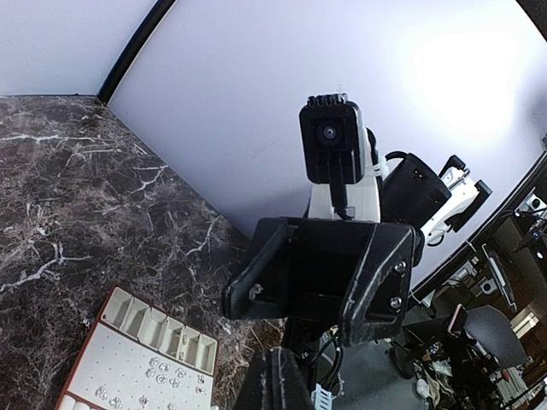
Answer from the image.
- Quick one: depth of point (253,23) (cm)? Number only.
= 61.2
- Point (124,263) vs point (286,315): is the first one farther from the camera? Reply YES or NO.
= YES
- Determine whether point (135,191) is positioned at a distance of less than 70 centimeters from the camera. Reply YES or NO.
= YES
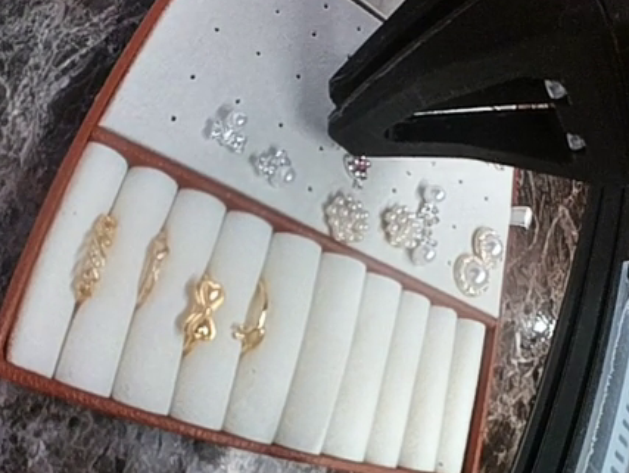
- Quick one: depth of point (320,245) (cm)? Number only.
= 14.2
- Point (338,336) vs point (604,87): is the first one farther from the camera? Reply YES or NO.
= YES
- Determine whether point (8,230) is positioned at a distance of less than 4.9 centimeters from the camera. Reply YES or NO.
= NO
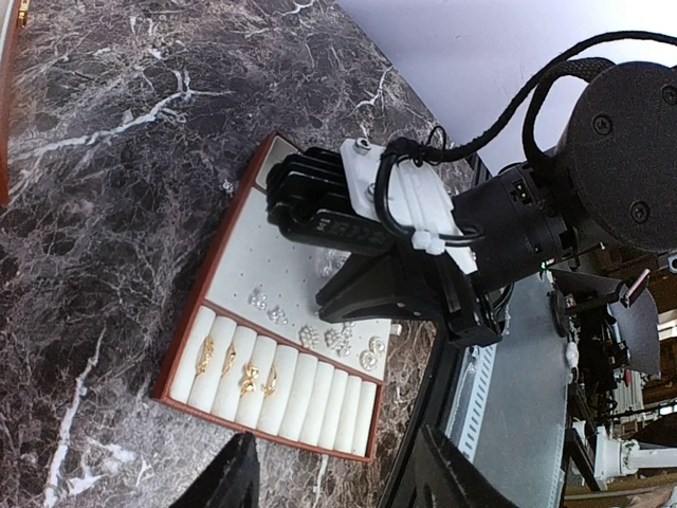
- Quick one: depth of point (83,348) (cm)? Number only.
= 15.8
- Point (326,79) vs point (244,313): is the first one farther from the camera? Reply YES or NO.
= YES
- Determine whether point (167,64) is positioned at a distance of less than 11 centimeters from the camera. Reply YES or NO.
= NO
